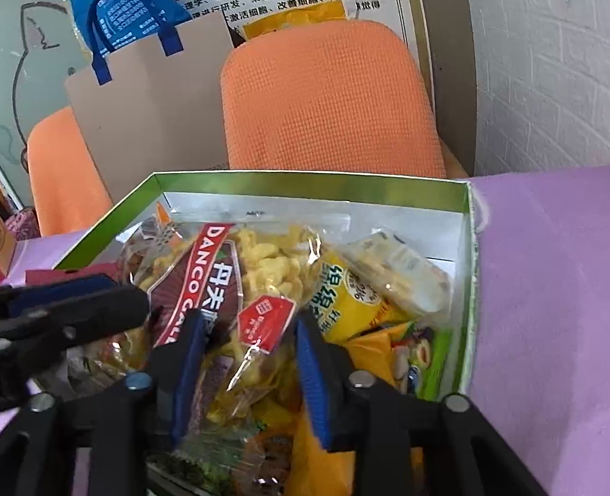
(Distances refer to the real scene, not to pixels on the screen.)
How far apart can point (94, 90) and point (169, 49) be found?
0.21m

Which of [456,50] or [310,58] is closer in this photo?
[310,58]

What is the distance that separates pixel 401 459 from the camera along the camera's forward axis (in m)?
0.06

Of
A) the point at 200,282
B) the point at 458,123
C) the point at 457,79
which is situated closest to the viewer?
the point at 200,282

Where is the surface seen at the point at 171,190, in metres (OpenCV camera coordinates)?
(-0.127, -0.056, 0.293)

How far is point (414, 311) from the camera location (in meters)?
0.15

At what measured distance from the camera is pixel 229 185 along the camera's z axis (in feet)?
0.85

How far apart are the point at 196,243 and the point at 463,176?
71.4 cm

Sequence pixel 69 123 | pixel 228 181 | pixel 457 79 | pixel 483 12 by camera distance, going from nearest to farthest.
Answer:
1. pixel 228 181
2. pixel 483 12
3. pixel 69 123
4. pixel 457 79

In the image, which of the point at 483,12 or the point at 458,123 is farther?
the point at 458,123

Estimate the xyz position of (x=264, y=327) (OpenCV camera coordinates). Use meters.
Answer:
(-0.014, 0.028, 0.111)

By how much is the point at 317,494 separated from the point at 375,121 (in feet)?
1.70

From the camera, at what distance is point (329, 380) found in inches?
3.30

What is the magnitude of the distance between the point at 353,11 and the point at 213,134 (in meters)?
0.48

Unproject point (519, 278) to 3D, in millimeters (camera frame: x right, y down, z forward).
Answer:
(159, 23, 201)

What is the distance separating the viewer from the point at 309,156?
0.54 m

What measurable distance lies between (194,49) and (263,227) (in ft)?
1.90

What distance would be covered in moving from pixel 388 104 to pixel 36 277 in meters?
0.53

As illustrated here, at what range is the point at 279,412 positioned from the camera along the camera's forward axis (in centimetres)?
13.7

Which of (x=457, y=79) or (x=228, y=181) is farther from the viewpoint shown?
(x=457, y=79)

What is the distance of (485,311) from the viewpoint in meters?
0.19

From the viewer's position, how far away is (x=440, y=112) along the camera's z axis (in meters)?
0.83

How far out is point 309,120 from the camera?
513 millimetres
